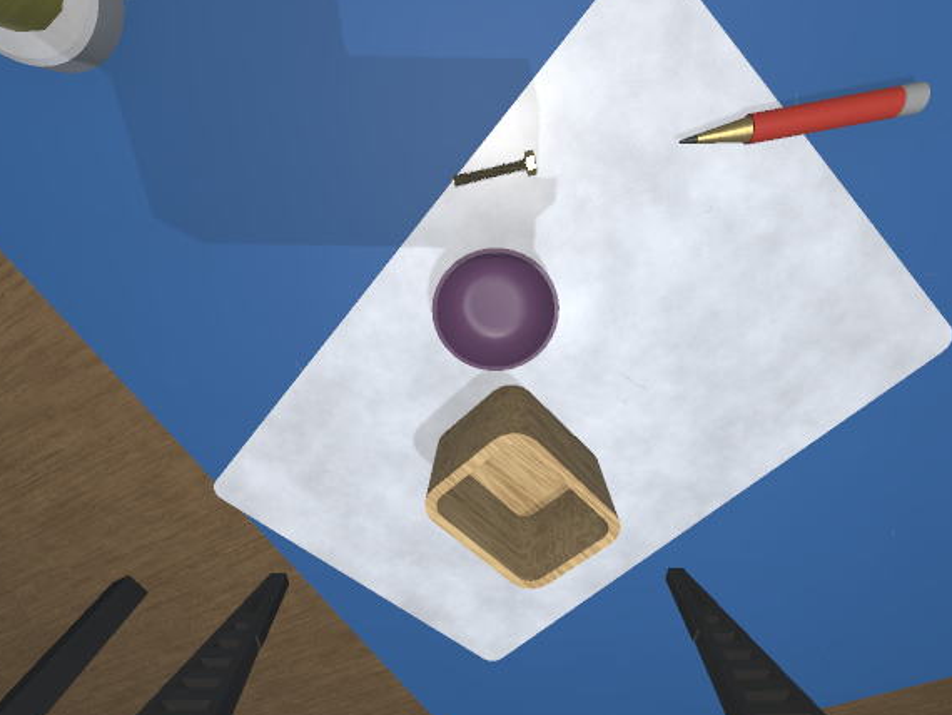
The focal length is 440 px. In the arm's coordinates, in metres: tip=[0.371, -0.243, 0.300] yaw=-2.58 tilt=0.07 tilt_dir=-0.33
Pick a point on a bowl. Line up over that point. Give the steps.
Bowl: at (495, 309)
Spot straight below the gripper: (489, 327)
Error right in the picture: about 0.004 m
Error up in the picture: about 0.014 m
Picture right, in the arm's axes = (cos(yaw), sin(yaw)) = (cos(-2.58), sin(-2.58)) = (-0.846, -0.533)
Picture up, in the arm's axes = (-sin(yaw), cos(yaw)) = (0.533, -0.846)
Move = error right * picture right + error up * picture up = 0.004 * (-0.846, -0.533) + 0.014 * (0.533, -0.846) = (0.004, -0.014) m
Target = tip + move = (0.371, -0.243) + (0.004, -0.014) = (0.375, -0.257) m
Length of the move = sqrt(0.004^2 + (-0.014)^2) = 0.015 m
Already lined up (within 0.02 m)? 0.015 < 0.02, so yes
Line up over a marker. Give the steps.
Marker: at (819, 116)
Spot straight below the gripper: (489, 327)
Error right in the picture: about 0.186 m
Error up in the picture: about 0.131 m
Picture right, in the arm's axes = (cos(yaw), sin(yaw)) = (cos(-2.58), sin(-2.58)) = (-0.846, -0.533)
Picture up, in the arm's axes = (-sin(yaw), cos(yaw)) = (0.533, -0.846)
Move = error right * picture right + error up * picture up = 0.186 * (-0.846, -0.533) + 0.131 * (0.533, -0.846) = (-0.088, -0.210) m
Target = tip + move = (0.371, -0.243) + (-0.088, -0.210) = (0.283, -0.453) m
Length of the move = sqrt((-0.088)^2 + (-0.210)^2) = 0.228 m
Already lined up (within 0.02 m)? 0.228 >= 0.02, so no
